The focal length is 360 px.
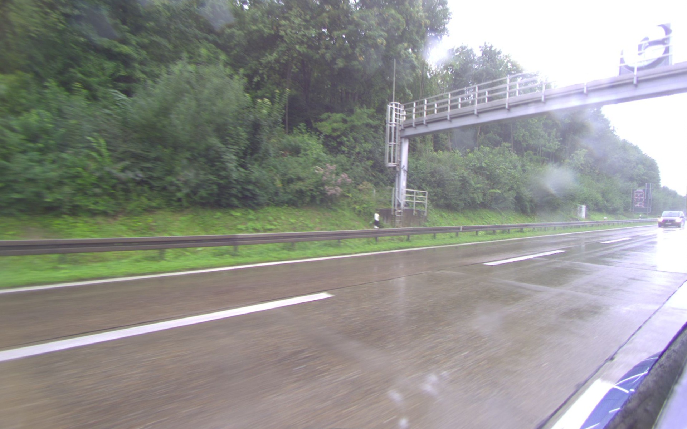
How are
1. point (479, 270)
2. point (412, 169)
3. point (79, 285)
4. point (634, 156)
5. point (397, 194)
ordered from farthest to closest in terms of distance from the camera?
1. point (634, 156)
2. point (412, 169)
3. point (397, 194)
4. point (479, 270)
5. point (79, 285)

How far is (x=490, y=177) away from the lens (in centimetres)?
3069

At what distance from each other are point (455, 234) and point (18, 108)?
60.4ft

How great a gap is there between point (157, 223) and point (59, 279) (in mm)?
5572

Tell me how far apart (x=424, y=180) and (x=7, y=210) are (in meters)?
21.7

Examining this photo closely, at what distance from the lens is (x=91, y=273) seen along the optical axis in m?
7.50

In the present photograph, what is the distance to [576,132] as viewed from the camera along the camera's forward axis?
61.1 m

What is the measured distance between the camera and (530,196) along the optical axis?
34341 millimetres

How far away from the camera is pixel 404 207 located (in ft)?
65.8

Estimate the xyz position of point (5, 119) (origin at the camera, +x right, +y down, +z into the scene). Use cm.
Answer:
(-1075, -280, 1144)

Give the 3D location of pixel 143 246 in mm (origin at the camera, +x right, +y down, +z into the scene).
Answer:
(-4700, 825, 8528)

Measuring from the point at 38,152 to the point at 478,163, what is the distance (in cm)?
2891

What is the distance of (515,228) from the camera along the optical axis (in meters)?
22.8

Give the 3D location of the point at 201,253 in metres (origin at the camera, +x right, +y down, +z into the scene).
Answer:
(-4.48, 1.34, 11.54)

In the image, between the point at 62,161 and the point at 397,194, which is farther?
the point at 397,194

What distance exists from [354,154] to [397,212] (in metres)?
4.83

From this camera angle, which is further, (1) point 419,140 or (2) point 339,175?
(1) point 419,140

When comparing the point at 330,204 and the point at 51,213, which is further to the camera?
the point at 330,204

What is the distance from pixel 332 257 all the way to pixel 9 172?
963 cm

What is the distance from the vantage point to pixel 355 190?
19968 millimetres

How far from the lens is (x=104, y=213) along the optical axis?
1215 centimetres

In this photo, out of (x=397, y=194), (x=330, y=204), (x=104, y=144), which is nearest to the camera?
(x=104, y=144)

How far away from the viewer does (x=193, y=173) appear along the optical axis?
1386 cm
